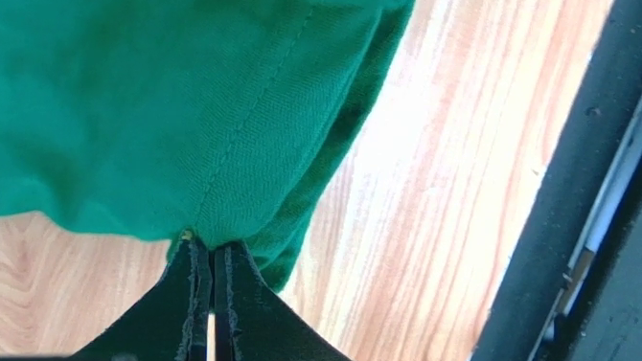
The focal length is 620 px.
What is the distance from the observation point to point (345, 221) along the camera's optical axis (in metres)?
0.220

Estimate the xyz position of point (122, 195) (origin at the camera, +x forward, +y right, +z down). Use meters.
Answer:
(0.185, -0.061, 0.005)

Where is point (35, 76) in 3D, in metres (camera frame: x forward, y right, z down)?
(0.171, -0.083, -0.031)

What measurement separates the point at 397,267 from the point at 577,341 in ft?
0.276

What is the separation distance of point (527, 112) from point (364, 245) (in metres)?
0.070

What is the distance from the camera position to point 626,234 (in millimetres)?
247

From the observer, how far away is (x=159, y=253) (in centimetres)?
20.9

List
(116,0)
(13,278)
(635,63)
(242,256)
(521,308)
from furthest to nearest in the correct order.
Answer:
(521,308), (635,63), (13,278), (116,0), (242,256)

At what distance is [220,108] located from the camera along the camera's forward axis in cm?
17.7

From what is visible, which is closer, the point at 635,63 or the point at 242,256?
the point at 242,256

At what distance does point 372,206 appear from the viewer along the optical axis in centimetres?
22.0

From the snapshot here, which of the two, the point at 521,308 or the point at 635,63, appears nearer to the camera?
the point at 635,63

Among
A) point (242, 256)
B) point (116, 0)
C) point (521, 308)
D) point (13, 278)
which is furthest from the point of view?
point (521, 308)

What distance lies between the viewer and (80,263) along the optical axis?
204mm

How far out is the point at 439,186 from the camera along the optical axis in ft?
0.730

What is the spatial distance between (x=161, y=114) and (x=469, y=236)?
11.9 centimetres

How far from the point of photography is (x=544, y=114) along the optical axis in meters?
0.220

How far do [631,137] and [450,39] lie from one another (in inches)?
3.48

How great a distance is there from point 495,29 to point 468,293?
0.097 metres

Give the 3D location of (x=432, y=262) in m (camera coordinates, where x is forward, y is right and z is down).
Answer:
(0.235, 0.039, 0.030)

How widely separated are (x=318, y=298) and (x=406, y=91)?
80 mm

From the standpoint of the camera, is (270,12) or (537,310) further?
(537,310)

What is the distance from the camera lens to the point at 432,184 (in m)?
0.222
